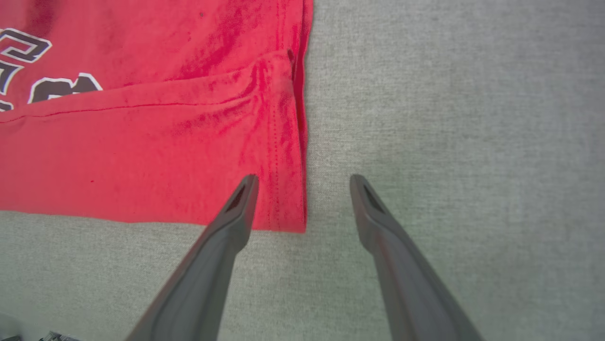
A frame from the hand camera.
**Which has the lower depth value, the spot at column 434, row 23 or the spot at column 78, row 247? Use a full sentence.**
Looking at the spot at column 434, row 23 and the spot at column 78, row 247, the camera sits closer to the spot at column 434, row 23.

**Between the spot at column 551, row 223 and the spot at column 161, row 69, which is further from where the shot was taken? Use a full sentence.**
From the camera's viewpoint, the farther of the spot at column 161, row 69 and the spot at column 551, row 223 is the spot at column 161, row 69.

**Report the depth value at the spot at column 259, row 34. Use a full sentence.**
The estimated depth of the spot at column 259, row 34 from the camera is 14 cm.

